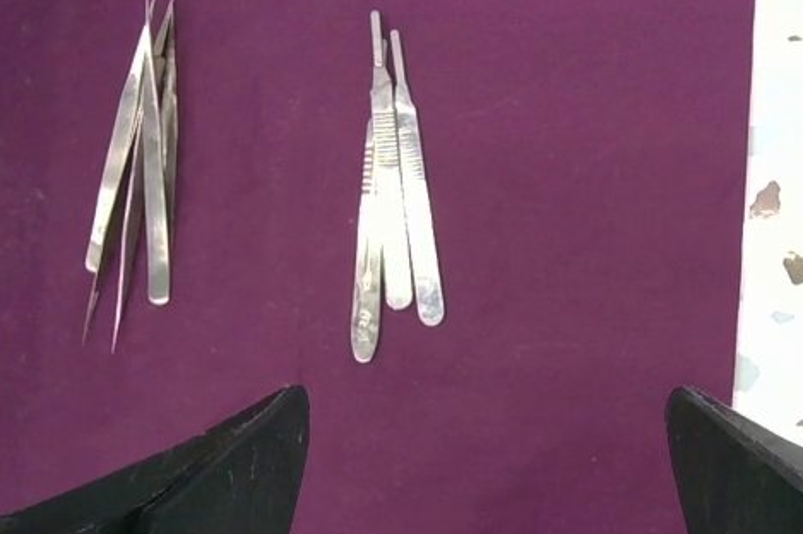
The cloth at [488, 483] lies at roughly 27.7 cm from the camera.
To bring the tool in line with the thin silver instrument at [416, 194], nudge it left.
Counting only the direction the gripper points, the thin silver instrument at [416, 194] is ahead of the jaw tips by 13.8 cm.
